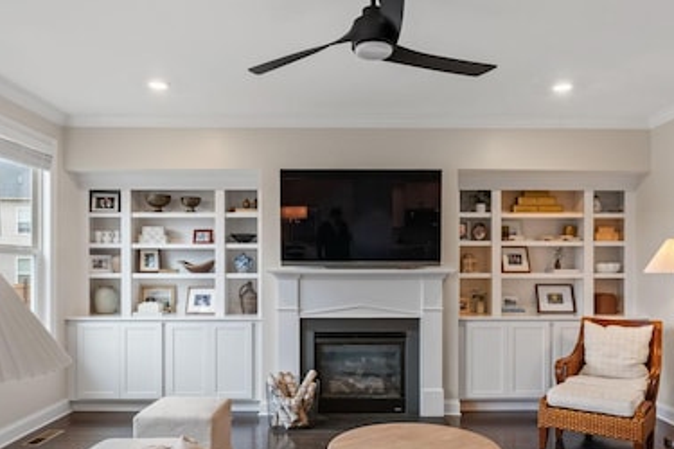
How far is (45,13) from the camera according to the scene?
2908mm

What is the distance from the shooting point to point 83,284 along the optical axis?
5.01 meters

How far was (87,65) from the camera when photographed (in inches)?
143

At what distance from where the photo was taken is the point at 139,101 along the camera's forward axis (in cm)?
440

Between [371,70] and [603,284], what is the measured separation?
10.2ft

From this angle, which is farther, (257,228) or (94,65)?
(257,228)

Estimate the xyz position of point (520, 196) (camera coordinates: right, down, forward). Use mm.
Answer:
(1752, -256, 5038)

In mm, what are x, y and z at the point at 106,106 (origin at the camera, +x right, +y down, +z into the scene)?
(-1845, -935, 4572)

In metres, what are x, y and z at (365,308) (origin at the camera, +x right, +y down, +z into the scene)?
(0.26, 0.73, 4.56)

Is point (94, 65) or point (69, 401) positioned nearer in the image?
point (94, 65)

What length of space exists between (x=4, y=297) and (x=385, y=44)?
5.53ft

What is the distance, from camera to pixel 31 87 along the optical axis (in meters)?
4.11

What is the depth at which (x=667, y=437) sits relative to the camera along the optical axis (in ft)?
12.1

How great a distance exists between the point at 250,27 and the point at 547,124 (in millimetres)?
2815

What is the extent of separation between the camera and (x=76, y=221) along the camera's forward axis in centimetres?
498

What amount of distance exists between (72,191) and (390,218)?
282 cm

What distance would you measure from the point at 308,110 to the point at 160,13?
5.91 feet

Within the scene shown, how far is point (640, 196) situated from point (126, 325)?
4.72 m

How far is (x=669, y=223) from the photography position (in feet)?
14.0

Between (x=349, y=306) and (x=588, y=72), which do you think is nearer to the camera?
(x=588, y=72)

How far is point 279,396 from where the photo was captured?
4.22 metres
